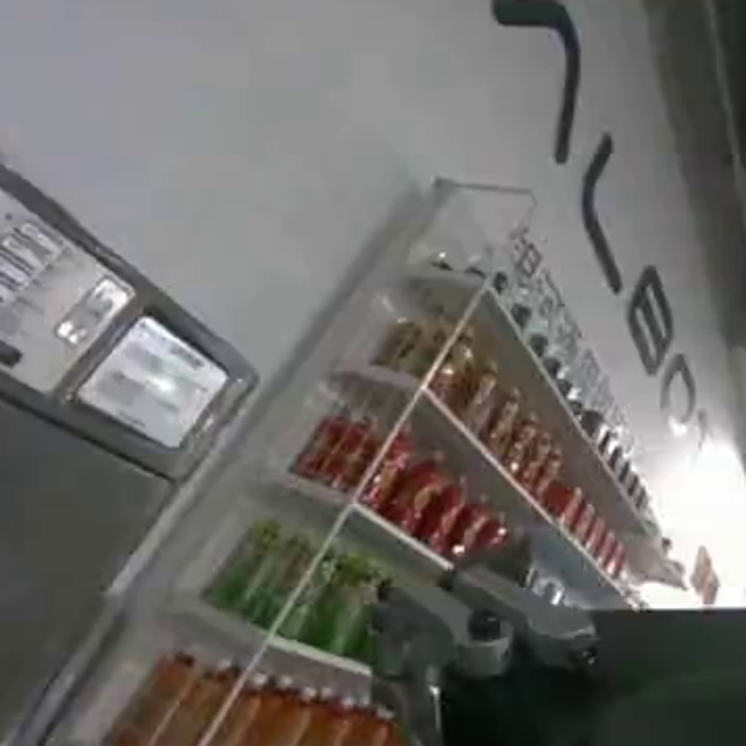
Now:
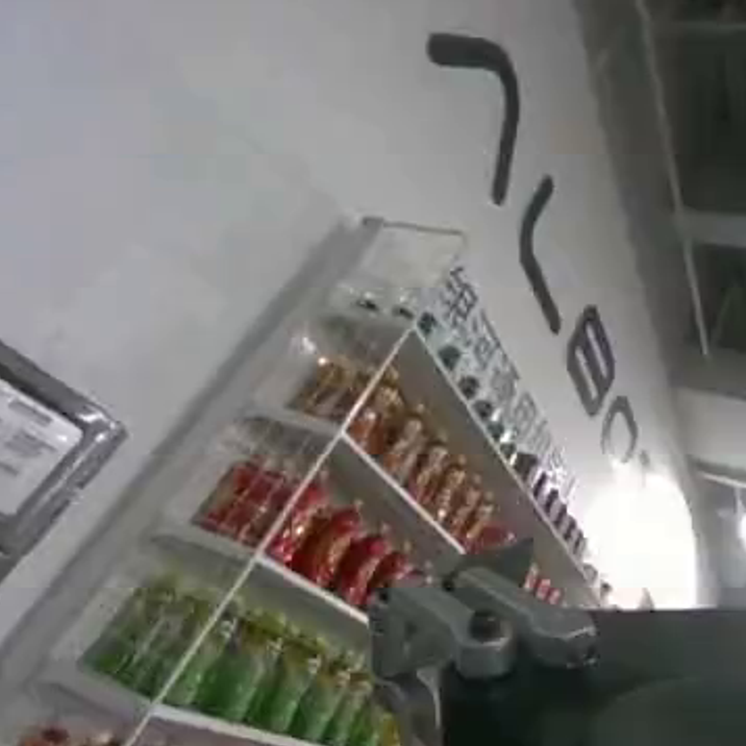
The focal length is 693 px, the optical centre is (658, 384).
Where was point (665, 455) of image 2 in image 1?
[723, 414]
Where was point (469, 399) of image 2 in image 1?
[540, 356]
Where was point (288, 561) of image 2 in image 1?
[378, 508]
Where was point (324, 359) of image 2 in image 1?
[402, 318]
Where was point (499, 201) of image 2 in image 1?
[561, 160]
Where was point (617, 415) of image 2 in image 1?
[676, 375]
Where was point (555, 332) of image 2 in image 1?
[616, 292]
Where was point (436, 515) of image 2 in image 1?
[509, 468]
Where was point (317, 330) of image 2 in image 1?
[396, 290]
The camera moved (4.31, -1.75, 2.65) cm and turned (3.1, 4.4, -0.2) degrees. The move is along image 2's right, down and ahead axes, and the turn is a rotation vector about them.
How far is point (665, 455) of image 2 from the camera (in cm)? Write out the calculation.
Match in image 1: (723, 414)
Lens distortion: small
Corrected for the turn = (723, 414) rotated by (-3.1, -4.4, 0.2) degrees = (670, 452)
Disparity in x = 670 - 665 = 5 px, too small to triangulate
Depth by eye ≈ 603.6 cm
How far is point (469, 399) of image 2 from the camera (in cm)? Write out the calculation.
Match in image 1: (540, 356)
Lens distortion: small
Corrected for the turn = (540, 356) rotated by (-3.1, -4.4, 0.2) degrees = (485, 393)
Disparity in x = 485 - 469 = 16 px
Pixels from centre = 485 - 658 = -173 px
Depth = (focal length * move right - pixels from centre * move ahead) / disparity = (693 * 4.31 - (-173) * 2.65) / 16 = (2986.83 - (-458.45)) / 16 = 3445.28 / 16 = 215.3 cm
